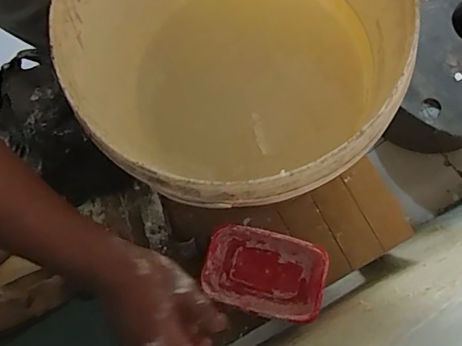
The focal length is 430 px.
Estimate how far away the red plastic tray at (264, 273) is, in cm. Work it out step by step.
Edges: (205, 257), (324, 289)
Physical size ≈ 17.2 cm
Size in pixels = √((324 - 205)² + (289 - 257)²) = 123 px
Depth = focal length × physical size / size in pixels = 430 × 17.2 / 123 = 60.1 cm
